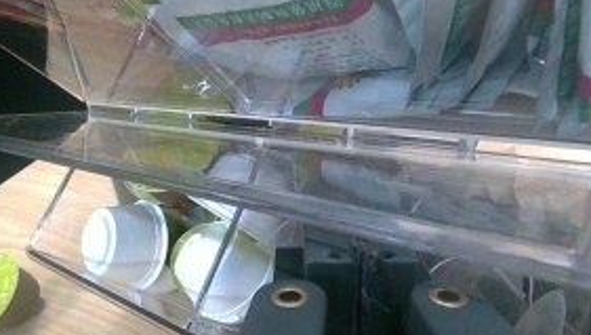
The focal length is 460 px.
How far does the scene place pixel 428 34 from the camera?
125mm

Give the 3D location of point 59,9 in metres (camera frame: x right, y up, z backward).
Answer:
(-0.087, 0.058, -0.173)

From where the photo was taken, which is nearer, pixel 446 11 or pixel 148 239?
pixel 446 11

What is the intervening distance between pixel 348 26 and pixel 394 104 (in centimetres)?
3.3

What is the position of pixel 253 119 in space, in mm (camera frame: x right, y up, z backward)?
(-18, 20, -195)

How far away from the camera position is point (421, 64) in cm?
13.4

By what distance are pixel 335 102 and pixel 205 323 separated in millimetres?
100

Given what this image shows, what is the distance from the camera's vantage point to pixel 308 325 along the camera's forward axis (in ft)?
0.206

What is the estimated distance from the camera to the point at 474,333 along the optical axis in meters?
0.061

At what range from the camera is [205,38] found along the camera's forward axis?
0.152 m

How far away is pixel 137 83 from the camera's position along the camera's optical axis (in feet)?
0.726

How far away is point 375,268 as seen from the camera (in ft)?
0.259

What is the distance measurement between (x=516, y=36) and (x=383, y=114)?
44mm

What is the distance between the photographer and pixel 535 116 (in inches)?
4.94

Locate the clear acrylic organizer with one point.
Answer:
(533,239)

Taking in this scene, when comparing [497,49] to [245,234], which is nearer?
[497,49]

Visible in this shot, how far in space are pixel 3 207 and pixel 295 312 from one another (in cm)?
51.8
